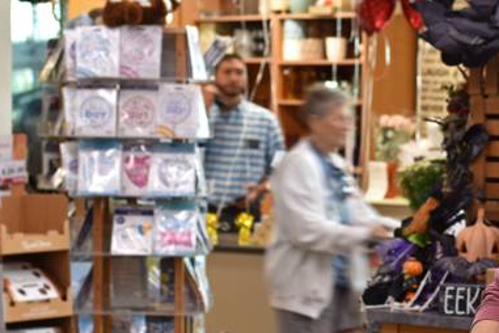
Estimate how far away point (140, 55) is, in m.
7.43
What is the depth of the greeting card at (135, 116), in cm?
746.5
